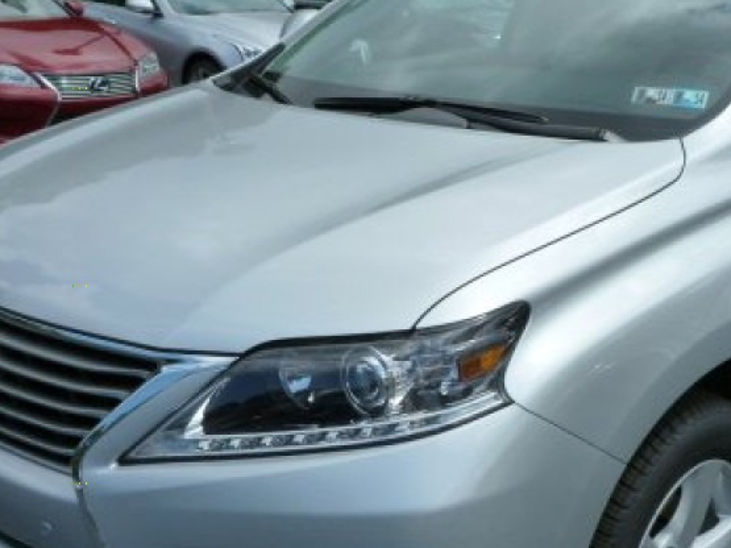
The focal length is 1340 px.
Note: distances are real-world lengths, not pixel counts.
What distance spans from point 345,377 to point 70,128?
1.60m

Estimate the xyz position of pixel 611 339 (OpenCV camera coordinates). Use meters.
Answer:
(0.43, 0.11, 2.32)

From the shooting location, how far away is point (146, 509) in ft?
7.34

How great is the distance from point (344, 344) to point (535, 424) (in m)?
0.34

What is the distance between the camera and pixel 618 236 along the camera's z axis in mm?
2481

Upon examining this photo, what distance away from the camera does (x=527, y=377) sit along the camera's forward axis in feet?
7.20

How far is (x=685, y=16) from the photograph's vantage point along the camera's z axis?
3.28 metres

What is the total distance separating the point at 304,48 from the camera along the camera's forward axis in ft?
13.1

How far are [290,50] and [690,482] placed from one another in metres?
1.95

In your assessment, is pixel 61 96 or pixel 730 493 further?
pixel 61 96

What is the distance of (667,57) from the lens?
3.17 m

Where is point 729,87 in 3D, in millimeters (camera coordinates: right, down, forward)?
(820, -422, 2997)

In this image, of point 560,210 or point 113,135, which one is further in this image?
point 113,135

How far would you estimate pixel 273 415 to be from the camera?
2227 mm

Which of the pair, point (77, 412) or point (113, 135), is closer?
point (77, 412)

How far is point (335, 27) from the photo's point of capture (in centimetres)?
403

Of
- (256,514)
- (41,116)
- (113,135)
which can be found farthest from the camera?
(41,116)

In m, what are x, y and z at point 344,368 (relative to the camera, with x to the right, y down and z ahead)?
(-0.03, 0.15, 2.21)

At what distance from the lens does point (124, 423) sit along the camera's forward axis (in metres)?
2.30

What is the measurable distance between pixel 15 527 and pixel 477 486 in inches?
36.0

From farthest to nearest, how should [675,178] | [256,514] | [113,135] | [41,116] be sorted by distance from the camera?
1. [41,116]
2. [113,135]
3. [675,178]
4. [256,514]

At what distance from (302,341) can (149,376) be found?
0.28 meters

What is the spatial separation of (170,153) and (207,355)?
951mm
